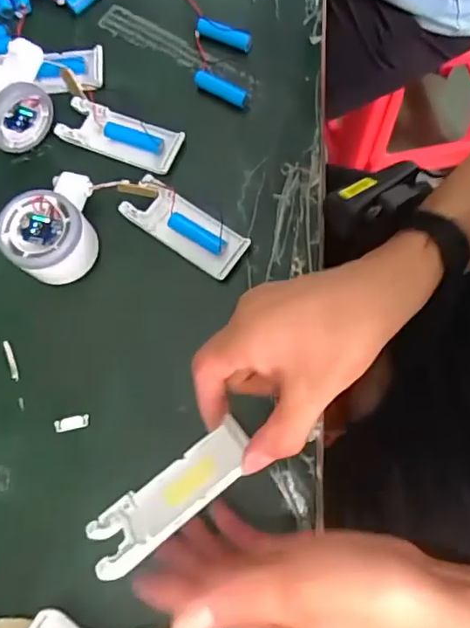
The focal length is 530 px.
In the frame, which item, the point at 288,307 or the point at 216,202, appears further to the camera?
the point at 216,202

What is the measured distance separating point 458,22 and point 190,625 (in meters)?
0.747

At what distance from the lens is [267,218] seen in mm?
428

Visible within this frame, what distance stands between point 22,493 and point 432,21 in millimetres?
717

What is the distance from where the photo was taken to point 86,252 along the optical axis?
422 millimetres

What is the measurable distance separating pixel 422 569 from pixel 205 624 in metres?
0.114

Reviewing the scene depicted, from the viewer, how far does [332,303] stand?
290 mm

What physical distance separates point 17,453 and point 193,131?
28.4 centimetres

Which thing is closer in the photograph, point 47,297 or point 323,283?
point 323,283

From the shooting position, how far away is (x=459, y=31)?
677 mm

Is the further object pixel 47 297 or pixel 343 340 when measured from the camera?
pixel 47 297

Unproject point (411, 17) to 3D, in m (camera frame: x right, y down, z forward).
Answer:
(0.236, -0.396, 0.660)

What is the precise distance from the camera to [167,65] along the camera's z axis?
473mm

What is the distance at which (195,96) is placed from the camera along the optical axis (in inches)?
18.17

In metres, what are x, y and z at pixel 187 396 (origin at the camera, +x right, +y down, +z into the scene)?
(-0.036, 0.063, 0.421)

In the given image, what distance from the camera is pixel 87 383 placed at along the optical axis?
0.417m

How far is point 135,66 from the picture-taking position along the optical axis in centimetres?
47.5

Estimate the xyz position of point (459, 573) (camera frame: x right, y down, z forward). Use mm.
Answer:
(124, 141, 291)

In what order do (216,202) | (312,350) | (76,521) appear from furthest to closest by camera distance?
(216,202), (76,521), (312,350)

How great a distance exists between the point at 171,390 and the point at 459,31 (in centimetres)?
63.0

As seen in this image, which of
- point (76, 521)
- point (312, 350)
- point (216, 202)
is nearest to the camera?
point (312, 350)

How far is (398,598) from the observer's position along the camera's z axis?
10.17 inches

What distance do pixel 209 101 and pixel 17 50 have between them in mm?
157
